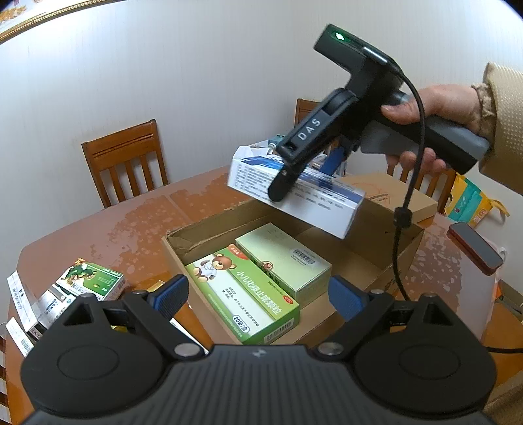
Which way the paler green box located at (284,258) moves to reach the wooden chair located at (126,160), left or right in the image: left.
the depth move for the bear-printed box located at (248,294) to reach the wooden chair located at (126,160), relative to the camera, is farther
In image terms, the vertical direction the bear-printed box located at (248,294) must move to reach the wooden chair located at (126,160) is up.
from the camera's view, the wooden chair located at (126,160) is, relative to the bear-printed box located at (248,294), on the left.
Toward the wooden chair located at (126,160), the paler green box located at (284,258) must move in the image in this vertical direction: up.
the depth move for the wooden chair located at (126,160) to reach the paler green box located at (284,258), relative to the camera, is closer
